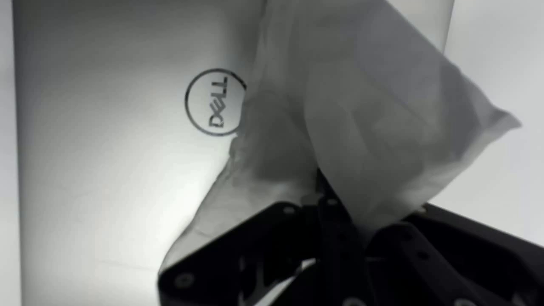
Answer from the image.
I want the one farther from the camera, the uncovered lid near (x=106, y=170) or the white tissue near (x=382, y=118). That would be the uncovered lid.
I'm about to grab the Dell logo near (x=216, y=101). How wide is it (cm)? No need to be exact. Just about 3 cm.
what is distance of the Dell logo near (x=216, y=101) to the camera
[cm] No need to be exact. 18 cm.
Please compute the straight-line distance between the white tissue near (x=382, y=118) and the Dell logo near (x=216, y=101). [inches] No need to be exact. About 4 in, straight-line.
